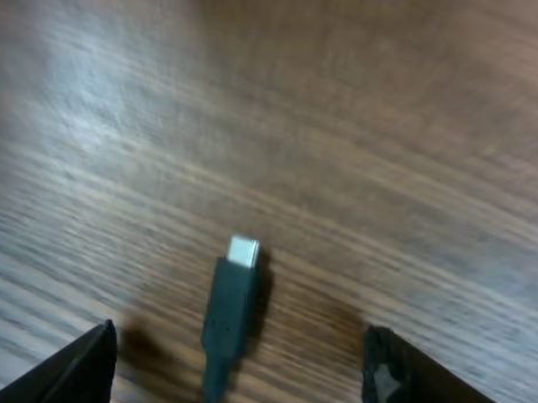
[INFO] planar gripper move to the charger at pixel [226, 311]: Left: 0.004 metres and up: 0.008 metres.
